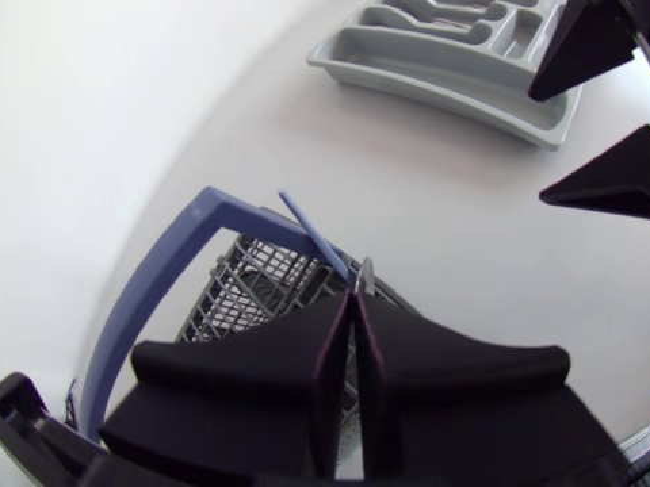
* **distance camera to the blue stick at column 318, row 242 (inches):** 6.0
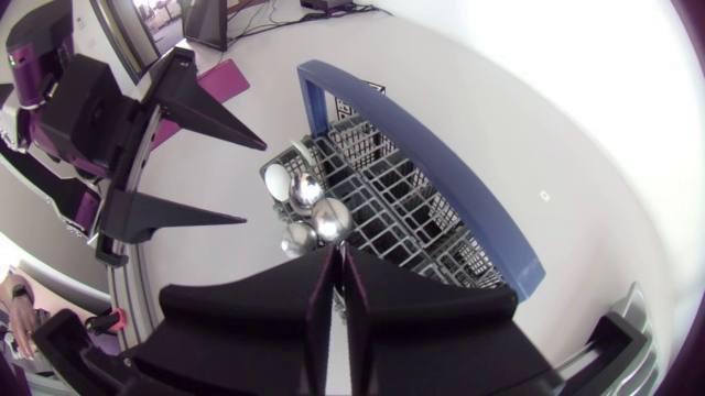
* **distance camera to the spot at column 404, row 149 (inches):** 4.4
